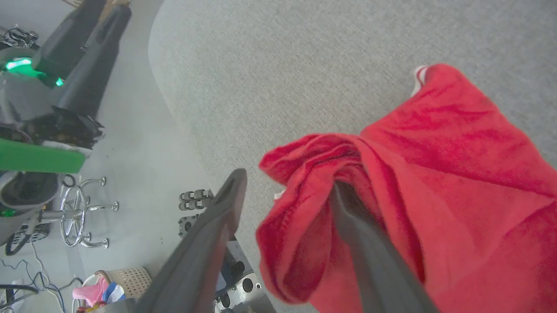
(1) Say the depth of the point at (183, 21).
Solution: 28.4 centimetres
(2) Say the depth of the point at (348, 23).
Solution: 16.9 centimetres
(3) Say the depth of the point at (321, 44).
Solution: 17.9 centimetres
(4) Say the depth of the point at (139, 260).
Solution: 86.7 centimetres
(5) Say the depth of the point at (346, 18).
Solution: 17.0 centimetres
